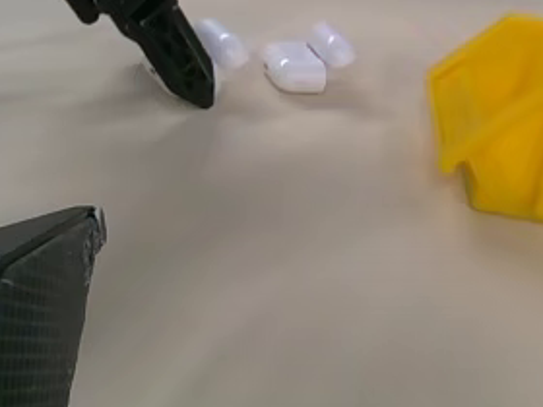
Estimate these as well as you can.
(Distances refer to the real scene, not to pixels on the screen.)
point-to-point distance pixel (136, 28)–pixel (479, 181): 192 mm.
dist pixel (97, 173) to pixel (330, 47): 183 mm.
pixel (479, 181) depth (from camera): 380 mm.
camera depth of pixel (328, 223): 363 mm.
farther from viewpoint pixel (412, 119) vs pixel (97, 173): Pixel (412, 119).
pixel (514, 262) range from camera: 358 mm.
